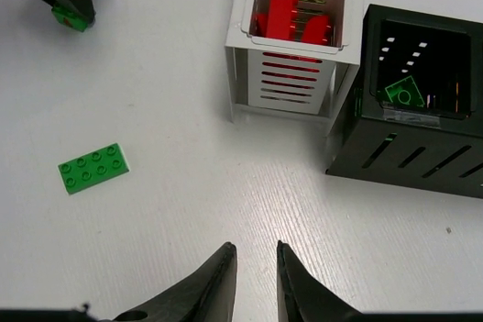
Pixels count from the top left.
Pushing it away from the image centre, which direction does the black container at pixel (x=434, y=139) go: left or right?
right

Suppose the planner mirrors the frame horizontally. Which side, left or right, holds the dark green lego at pixel (x=104, y=164)?
right

With the camera's rightward direction counted as positive, is the sideways correction the gripper needs to line up with the dark green lego at pixel (x=104, y=164) positive or negative?
negative

